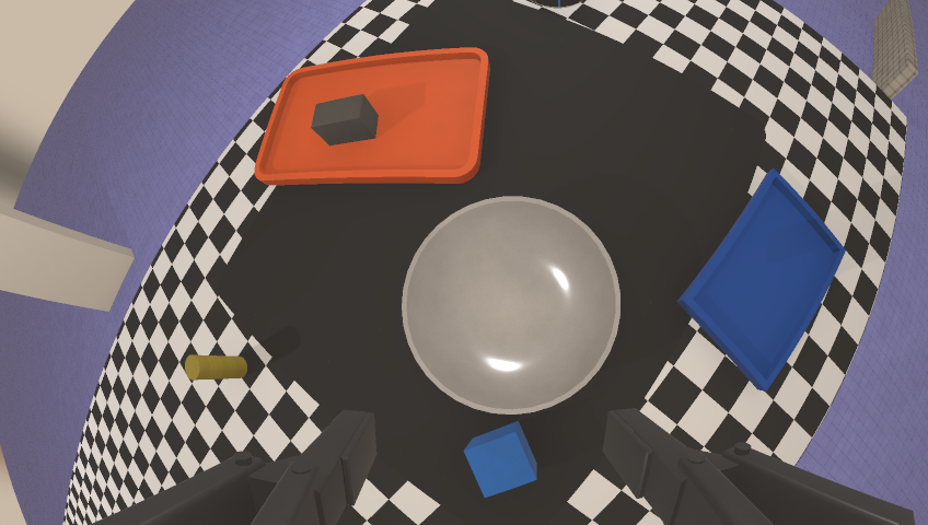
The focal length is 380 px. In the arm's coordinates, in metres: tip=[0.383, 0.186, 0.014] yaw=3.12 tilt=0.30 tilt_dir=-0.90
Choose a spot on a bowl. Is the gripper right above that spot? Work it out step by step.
Bowl: at (511, 305)
Spot straight below the gripper: (514, 392)
Offset right in the image: about -0.003 m
Offset up in the image: about 0.056 m
Image right, in the arm's axes = (cos(yaw), sin(yaw)) = (cos(3.12), sin(3.12)) = (-1.000, 0.022)
Image up, in the arm's axes = (-sin(yaw), cos(yaw)) = (-0.022, -1.000)
Move = offset right * image right + offset up * image up = -0.003 * (-1.000, 0.022) + 0.056 * (-0.022, -1.000) = (0.002, -0.056) m
Target = tip + move = (0.383, 0.186) + (0.002, -0.056) = (0.385, 0.130) m
Distance to move = sqrt(0.002^2 + (-0.056)^2) = 0.056 m
Lined up (within 0.02 m)? 0.056 >= 0.02, so no
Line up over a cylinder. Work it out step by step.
Cylinder: at (215, 366)
Spot straight below the gripper: (514, 392)
Offset right in the image: about -0.227 m
Offset up in the image: about 0.000 m
Image right, in the arm's axes = (cos(yaw), sin(yaw)) = (cos(3.12), sin(3.12)) = (-1.000, 0.022)
Image up, in the arm's axes = (-sin(yaw), cos(yaw)) = (-0.022, -1.000)
Move = offset right * image right + offset up * image up = -0.227 * (-1.000, 0.022) + 0.000 * (-0.022, -1.000) = (0.227, -0.005) m
Target = tip + move = (0.383, 0.186) + (0.227, -0.005) = (0.610, 0.181) m
Distance to move = sqrt(0.227^2 + (-0.005)^2) = 0.227 m
Lined up before moving (within 0.02 m)? 0.227 >= 0.02, so no
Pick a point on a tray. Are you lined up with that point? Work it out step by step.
Tray: at (765, 280)
Spot straight below the gripper: (514, 392)
Offset right in the image: about 0.191 m
Offset up in the image: about 0.066 m
Image right, in the arm's axes = (cos(yaw), sin(yaw)) = (cos(3.12), sin(3.12)) = (-1.000, 0.022)
Image up, in the arm's axes = (-sin(yaw), cos(yaw)) = (-0.022, -1.000)
Move = offset right * image right + offset up * image up = 0.191 * (-1.000, 0.022) + 0.066 * (-0.022, -1.000) = (-0.192, -0.062) m
Target = tip + move = (0.383, 0.186) + (-0.192, -0.062) = (0.191, 0.124) m
Distance to move = sqrt((-0.192)^2 + (-0.062)^2) = 0.202 m
Lined up (within 0.02 m)? 0.202 >= 0.02, so no
